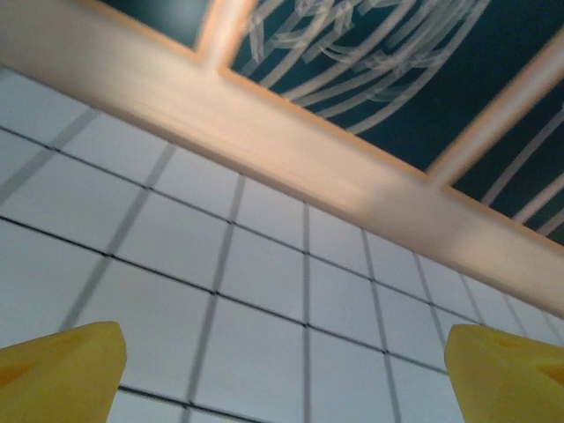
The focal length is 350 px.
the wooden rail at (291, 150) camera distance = 19 in
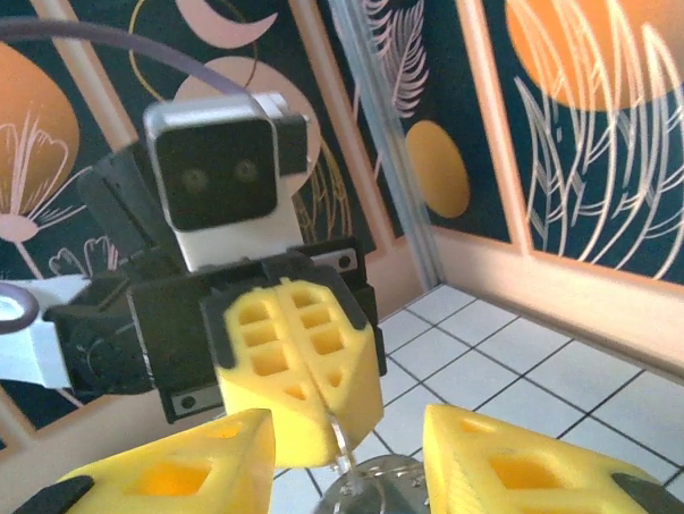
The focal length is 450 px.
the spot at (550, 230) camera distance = 24 in
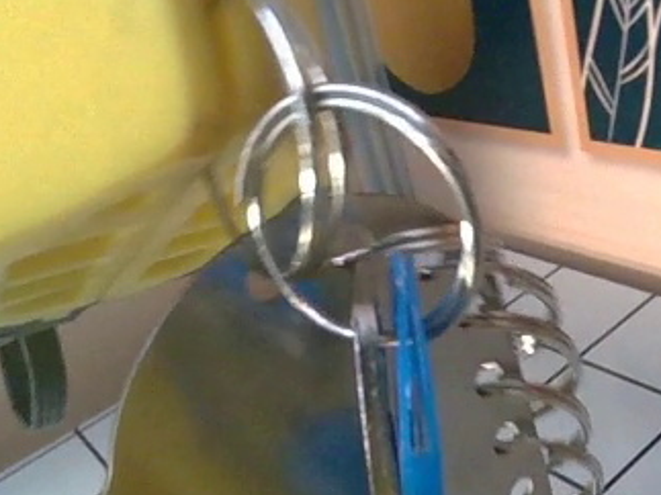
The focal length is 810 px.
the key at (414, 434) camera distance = 3 in
